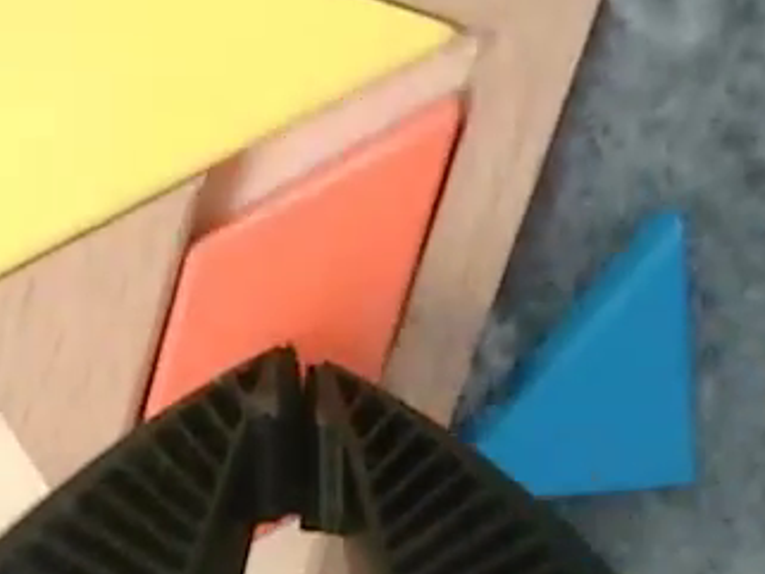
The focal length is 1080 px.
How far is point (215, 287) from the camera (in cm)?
12.2
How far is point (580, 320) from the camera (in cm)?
12.9
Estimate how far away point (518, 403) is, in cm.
12.9
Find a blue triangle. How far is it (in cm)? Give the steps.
Pixel: (592, 422)
Endpoints: (565, 322), (692, 427)
Size in the image = √((692 − 565)² + (427 − 322)²) = 165 px
True size ≈ 2.0 cm
Depth = focal length × true size ÷ size in the image = 1080 × 2.0 ÷ 165 = 13.1 cm
